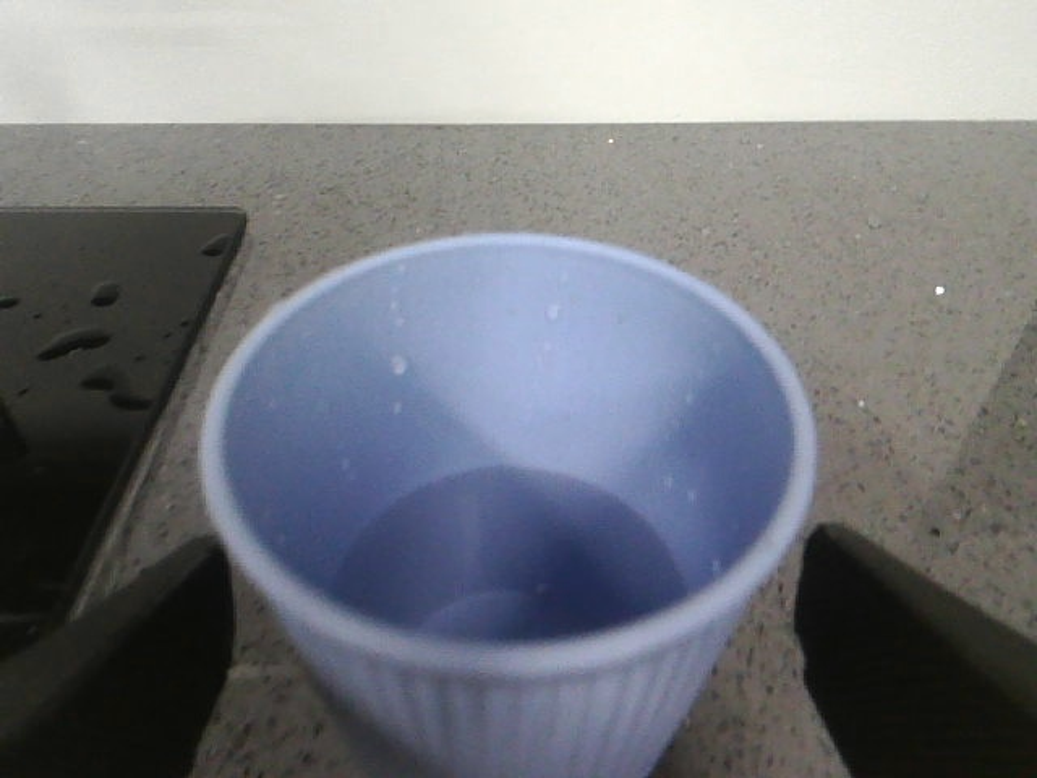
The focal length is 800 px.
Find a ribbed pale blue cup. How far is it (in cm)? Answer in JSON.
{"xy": [430, 363], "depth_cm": 15.2}
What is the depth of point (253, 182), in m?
0.380
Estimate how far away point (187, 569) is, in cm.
9.2
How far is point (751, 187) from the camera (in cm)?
39.0
